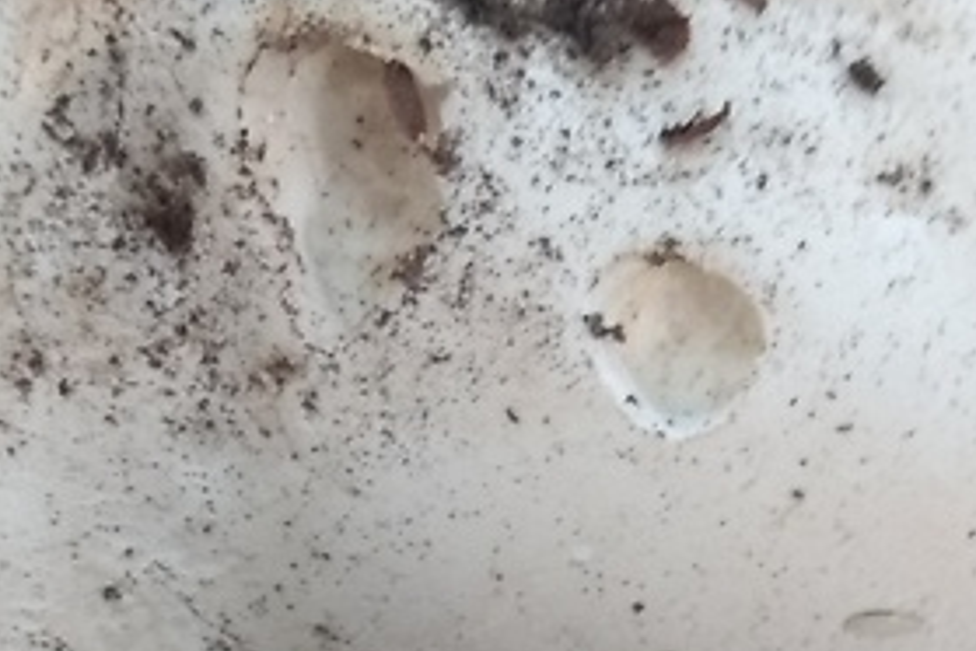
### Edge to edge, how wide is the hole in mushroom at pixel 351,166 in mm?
20 millimetres

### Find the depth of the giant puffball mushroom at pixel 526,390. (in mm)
344 millimetres

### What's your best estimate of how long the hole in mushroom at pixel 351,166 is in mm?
32 millimetres

